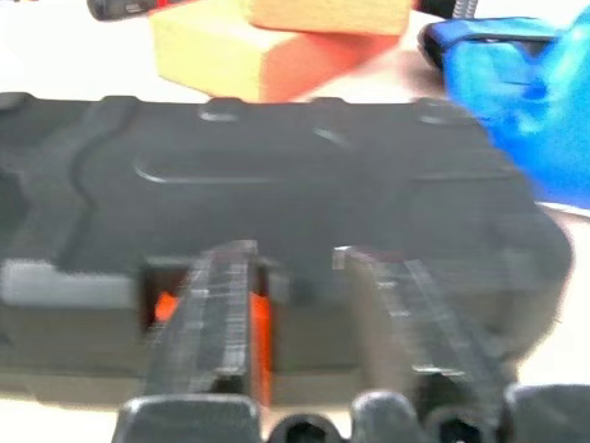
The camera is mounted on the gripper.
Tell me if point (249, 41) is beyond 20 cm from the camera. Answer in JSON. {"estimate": true}
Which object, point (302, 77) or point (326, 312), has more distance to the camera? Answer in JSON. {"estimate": "point (302, 77)"}
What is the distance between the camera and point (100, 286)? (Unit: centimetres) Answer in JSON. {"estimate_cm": 11.3}
